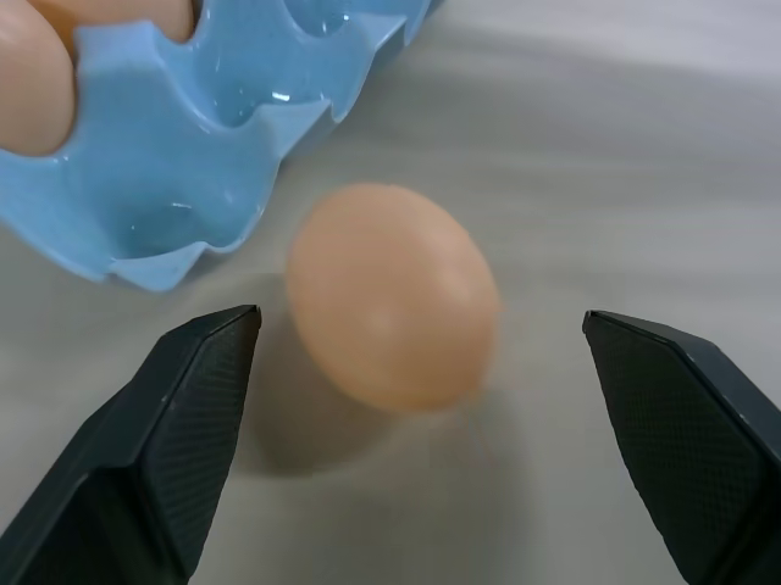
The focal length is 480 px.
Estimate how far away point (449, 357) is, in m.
0.081
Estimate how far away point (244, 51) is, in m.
0.130
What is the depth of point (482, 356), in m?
0.086
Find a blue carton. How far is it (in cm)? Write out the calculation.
Location: (195, 145)
Edges: (118, 25), (281, 161)
Size in the image = √((281 − 118)² + (161 − 25)²) = 212 px
Real size ≈ 4.6 cm
Distance from the camera = focal length × real size / size in the image = 480 × 4.6 / 212 = 10.4 cm
